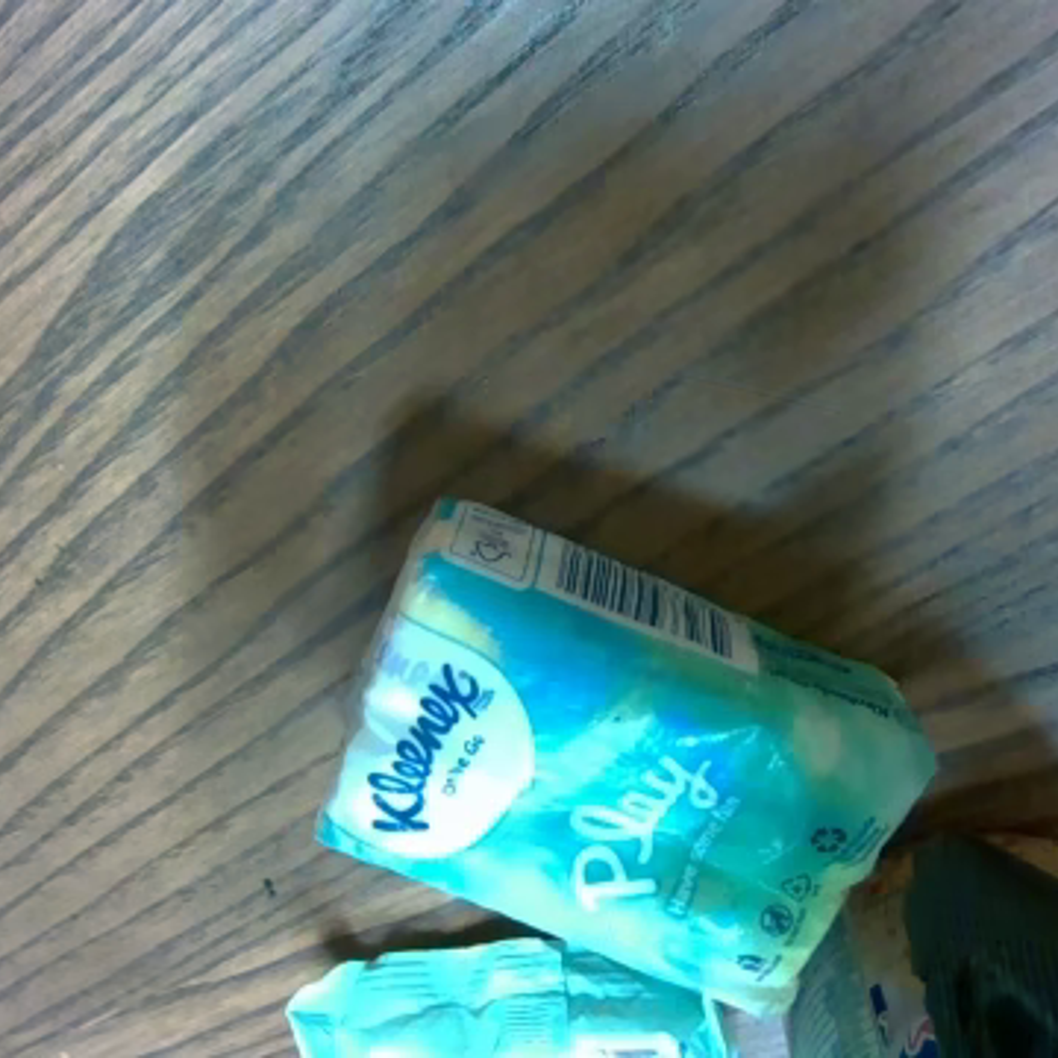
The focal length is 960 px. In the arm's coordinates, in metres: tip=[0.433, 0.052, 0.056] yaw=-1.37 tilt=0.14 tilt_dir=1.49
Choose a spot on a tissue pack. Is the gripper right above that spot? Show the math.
Tissue pack: pixel (612, 768)
Going straight down, the gripper lands at: (490, 690)
Gap right in the image ≈ 0.017 m
Gap up in the image ≈ -0.011 m
Image right, in the arm's axes = (cos(yaw), sin(yaw)) = (cos(-1.37), sin(-1.37)) = (0.199, -0.980)
Image up, in the arm's axes = (-sin(yaw), cos(yaw)) = (0.980, 0.199)
Move = gap right × image right + gap up × image up = 0.017 × (0.199, -0.980) + (-0.011) × (0.980, 0.199) = (-0.007, -0.019) m
New position = tip + move = (0.433, 0.052) + (-0.007, -0.019) = (0.426, 0.033) m
Length of the move = √((-0.007)² + (-0.019)²) = 0.02025 m
Lined up (within 0.02 m)? 0.02025 ≥ 0.02, so no
